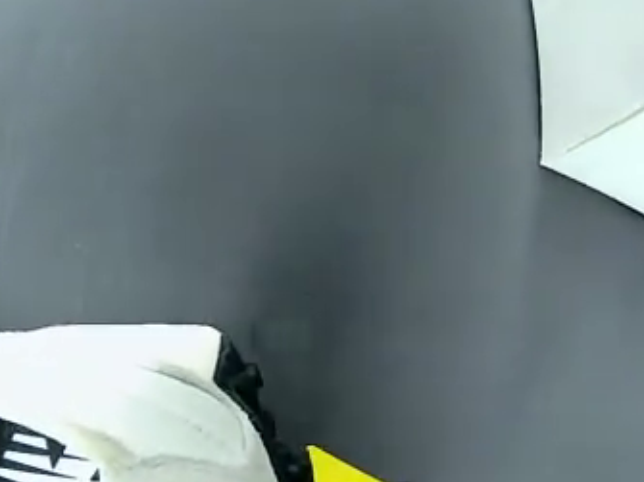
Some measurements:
A string stretched from pixel (464, 298) to pixel (273, 206) would measure 10.7 centimetres.
The distance between the lens and pixel (464, 298) is 19.8 centimetres.
Seen from the camera, pixel (402, 450) lies at a depth of 18.6 centimetres.
The real-world distance between pixel (402, 450) and pixel (339, 360) is approximately 6.0 centimetres.
The range from the camera to pixel (273, 206) is 20.0 centimetres.
The Euclidean distance from pixel (266, 360) to pixel (141, 202) measures 10.5 centimetres.
Measured from the camera, pixel (339, 360) is 19.1 centimetres away.
Relative to the camera, pixel (141, 202) sits at a depth of 19.7 centimetres.
